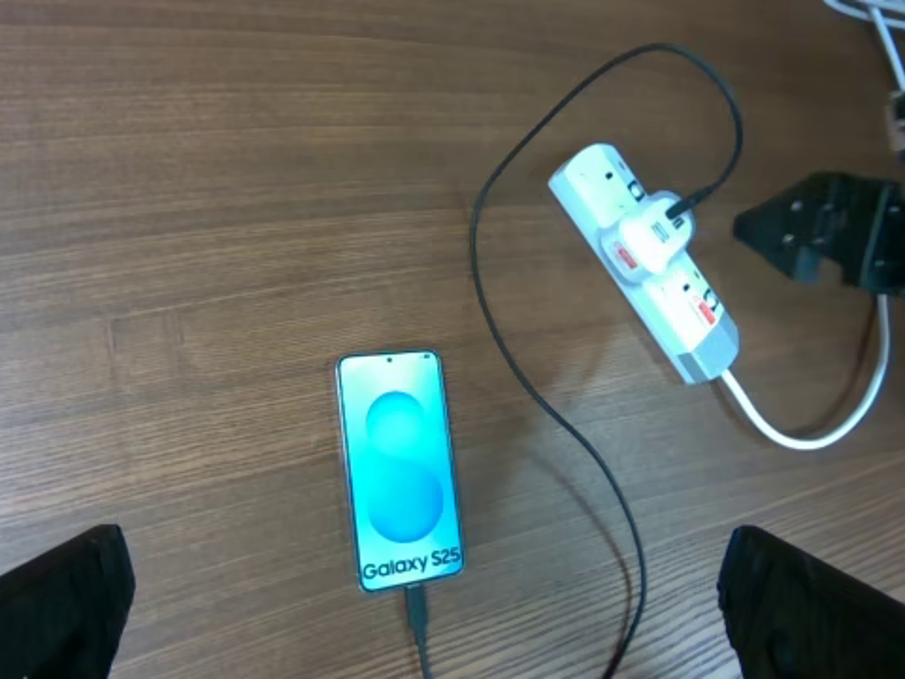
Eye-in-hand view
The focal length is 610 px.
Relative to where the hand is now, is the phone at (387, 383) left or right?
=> left
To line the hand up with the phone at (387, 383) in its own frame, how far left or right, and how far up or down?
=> left by 29 mm; down by 127 mm
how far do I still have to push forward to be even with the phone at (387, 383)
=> 273 mm
